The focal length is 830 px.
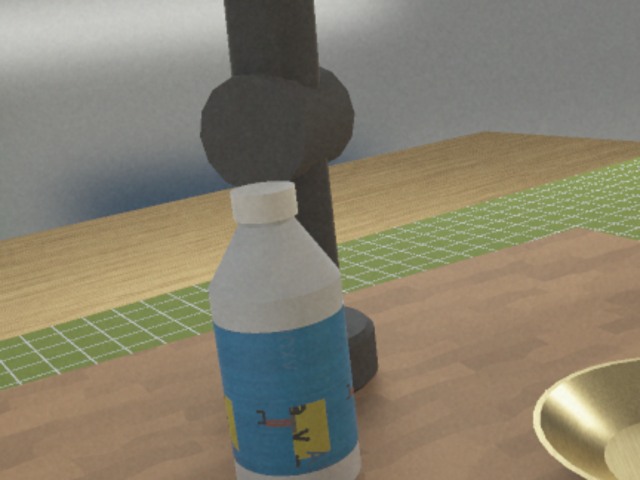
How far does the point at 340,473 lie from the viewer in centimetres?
39.5

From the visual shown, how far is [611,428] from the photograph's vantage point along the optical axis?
41.3cm

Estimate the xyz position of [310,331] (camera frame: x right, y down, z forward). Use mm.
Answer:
(-4, 41, 372)

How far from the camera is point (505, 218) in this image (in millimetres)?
854

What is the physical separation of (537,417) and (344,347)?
9.8 centimetres

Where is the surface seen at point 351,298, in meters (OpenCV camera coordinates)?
(0.025, 0.047, 0.665)

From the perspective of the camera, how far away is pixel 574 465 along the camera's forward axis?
352mm

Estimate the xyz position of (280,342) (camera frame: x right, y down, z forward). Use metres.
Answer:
(-0.017, 0.046, 0.369)

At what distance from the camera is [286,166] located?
0.451 metres

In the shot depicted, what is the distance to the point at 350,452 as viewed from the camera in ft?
1.313

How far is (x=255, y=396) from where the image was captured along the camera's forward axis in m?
0.379

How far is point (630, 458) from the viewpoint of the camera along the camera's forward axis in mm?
388

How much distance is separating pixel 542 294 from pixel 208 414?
10.90 inches

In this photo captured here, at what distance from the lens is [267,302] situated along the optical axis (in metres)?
0.364
